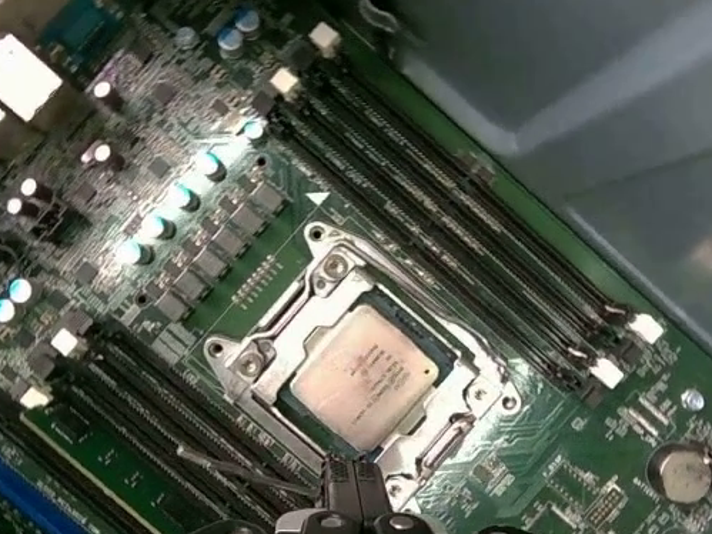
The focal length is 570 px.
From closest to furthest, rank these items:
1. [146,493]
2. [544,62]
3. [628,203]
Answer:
[544,62], [628,203], [146,493]

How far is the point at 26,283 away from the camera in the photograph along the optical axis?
7.42 inches

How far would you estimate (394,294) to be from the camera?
20.2 centimetres

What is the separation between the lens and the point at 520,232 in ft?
0.68

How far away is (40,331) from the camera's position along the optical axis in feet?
0.65

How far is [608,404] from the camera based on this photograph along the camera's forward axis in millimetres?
214

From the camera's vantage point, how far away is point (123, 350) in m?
0.20

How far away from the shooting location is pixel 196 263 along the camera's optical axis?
0.20 meters

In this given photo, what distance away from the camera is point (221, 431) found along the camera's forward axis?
198 millimetres

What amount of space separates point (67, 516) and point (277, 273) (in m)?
0.12

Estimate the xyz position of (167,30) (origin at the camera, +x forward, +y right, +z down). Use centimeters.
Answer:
(20.2, -6.8, -8.5)

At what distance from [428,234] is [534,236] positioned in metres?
0.04

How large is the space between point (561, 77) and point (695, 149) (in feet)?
0.12

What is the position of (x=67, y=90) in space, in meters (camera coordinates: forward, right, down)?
(0.176, -0.092, -0.056)

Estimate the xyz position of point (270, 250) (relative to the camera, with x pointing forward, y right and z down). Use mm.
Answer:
(204, -31, -6)

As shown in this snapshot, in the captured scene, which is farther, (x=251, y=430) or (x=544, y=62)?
(x=251, y=430)

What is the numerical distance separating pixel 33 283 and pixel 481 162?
166mm

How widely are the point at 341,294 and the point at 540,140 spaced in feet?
0.27

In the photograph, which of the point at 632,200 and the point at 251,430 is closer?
the point at 632,200

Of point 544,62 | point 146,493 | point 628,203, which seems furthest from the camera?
point 146,493

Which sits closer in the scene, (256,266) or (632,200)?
(632,200)

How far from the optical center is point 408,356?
199 mm

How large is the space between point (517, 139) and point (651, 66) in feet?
0.24
